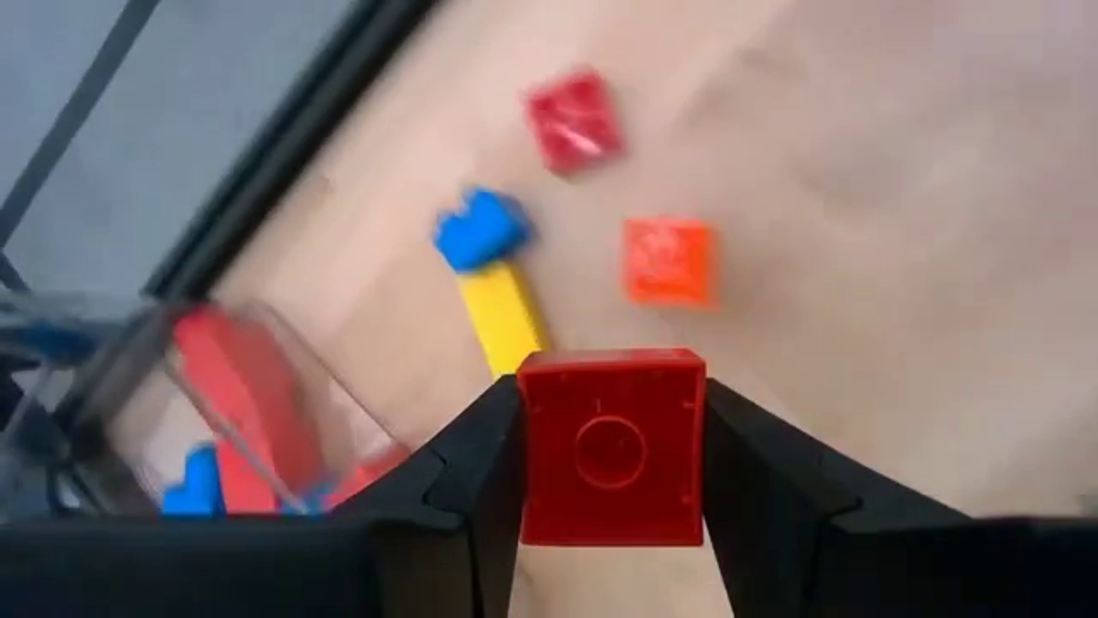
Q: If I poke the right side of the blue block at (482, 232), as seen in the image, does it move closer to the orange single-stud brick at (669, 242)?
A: no
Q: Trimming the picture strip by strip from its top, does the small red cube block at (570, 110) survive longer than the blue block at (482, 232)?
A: no
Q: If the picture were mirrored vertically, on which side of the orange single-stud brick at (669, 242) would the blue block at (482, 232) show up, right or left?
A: left
